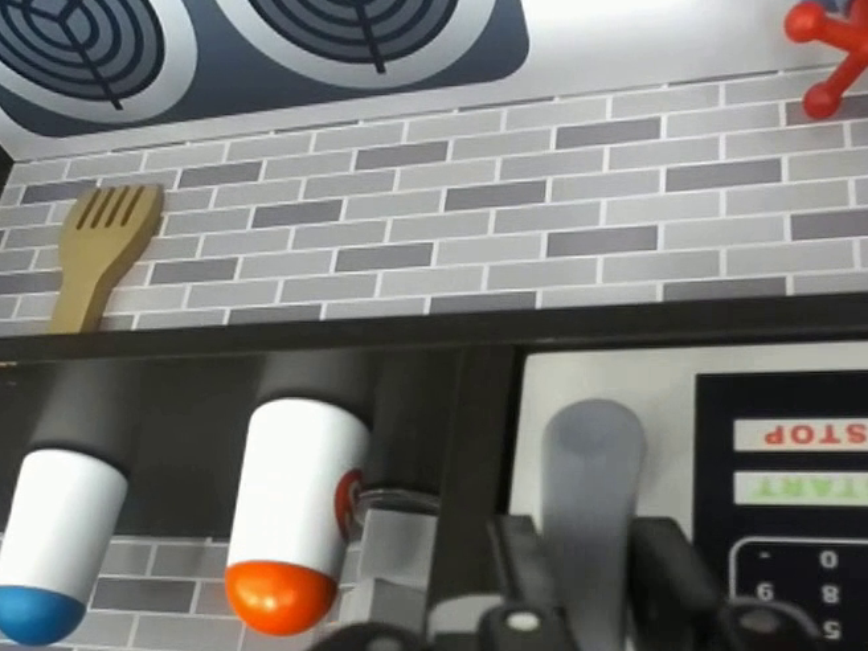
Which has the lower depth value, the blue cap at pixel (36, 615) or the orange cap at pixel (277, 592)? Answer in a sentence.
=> For the blue cap at pixel (36, 615) versus the orange cap at pixel (277, 592), closer to the camera is the orange cap.
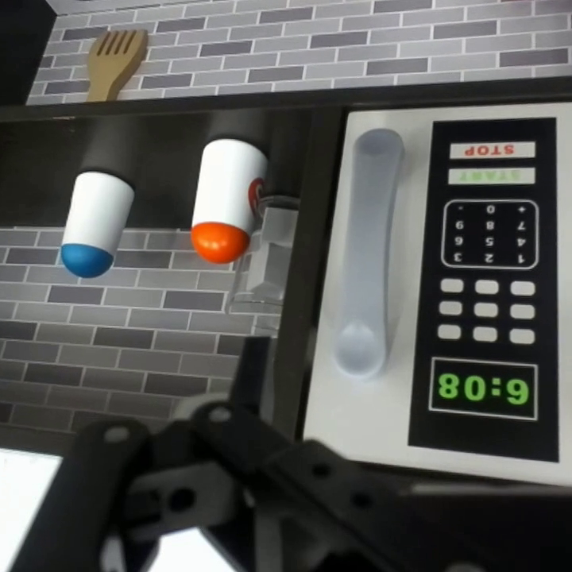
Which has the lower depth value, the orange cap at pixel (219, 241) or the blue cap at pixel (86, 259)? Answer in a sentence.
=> For the orange cap at pixel (219, 241) versus the blue cap at pixel (86, 259), closer to the camera is the orange cap.
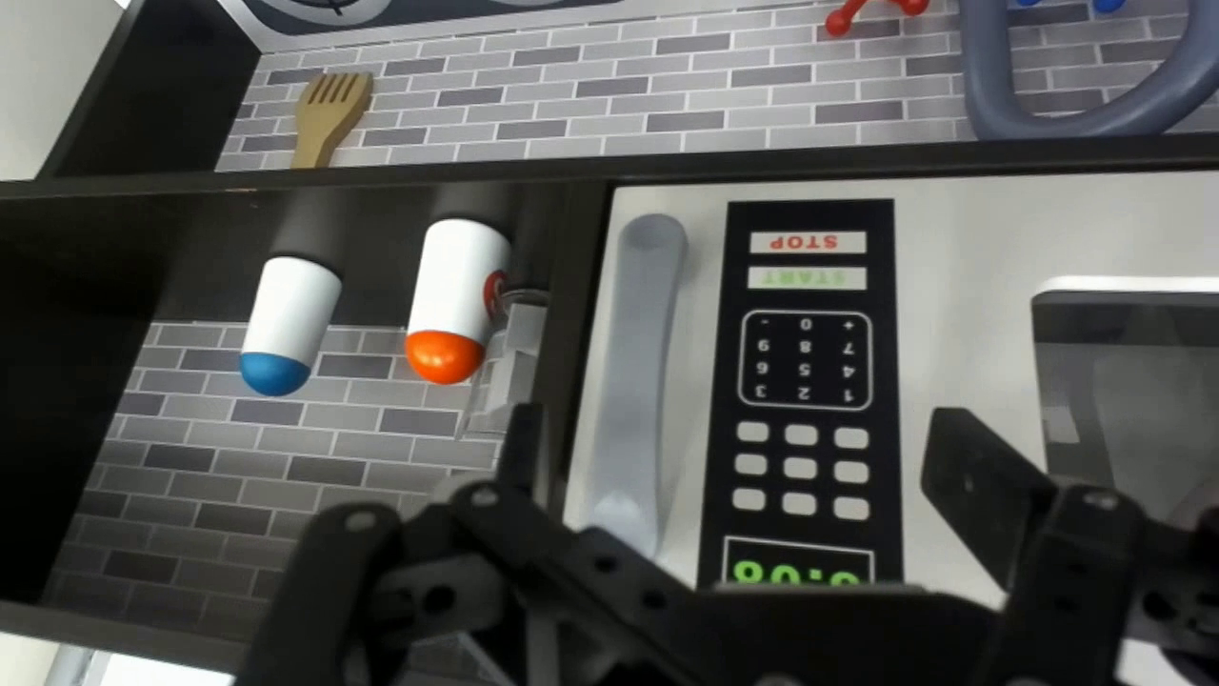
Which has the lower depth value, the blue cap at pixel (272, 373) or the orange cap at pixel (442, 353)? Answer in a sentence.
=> For the blue cap at pixel (272, 373) versus the orange cap at pixel (442, 353), closer to the camera is the orange cap.
